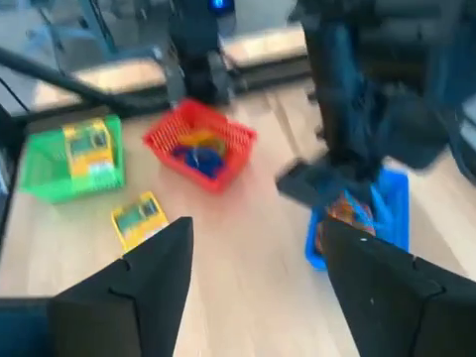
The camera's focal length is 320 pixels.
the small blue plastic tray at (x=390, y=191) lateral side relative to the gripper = right
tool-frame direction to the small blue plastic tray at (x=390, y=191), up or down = down
